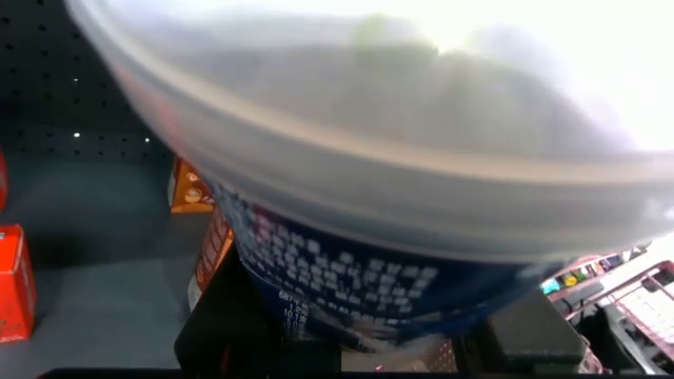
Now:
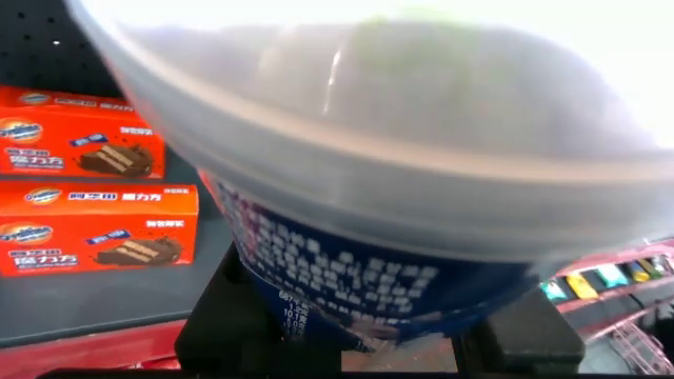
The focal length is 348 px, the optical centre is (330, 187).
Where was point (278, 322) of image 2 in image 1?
on the gripper
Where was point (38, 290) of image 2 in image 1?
out of view
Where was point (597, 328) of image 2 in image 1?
hidden
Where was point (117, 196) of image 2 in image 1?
out of view
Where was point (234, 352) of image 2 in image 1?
on the gripper
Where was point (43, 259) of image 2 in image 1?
out of view
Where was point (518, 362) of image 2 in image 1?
on the gripper
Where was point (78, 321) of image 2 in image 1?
out of view
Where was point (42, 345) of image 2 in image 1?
out of view
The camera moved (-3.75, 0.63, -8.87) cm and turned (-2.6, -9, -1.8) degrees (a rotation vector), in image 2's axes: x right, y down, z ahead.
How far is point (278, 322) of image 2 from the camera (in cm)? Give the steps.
Match in image 1: it moves with the camera, so can't triangulate
Estimated depth ≈ 7.5 cm
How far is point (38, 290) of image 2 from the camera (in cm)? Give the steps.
Match in image 1: out of view, so can't triangulate
Estimated depth ≈ 33.4 cm
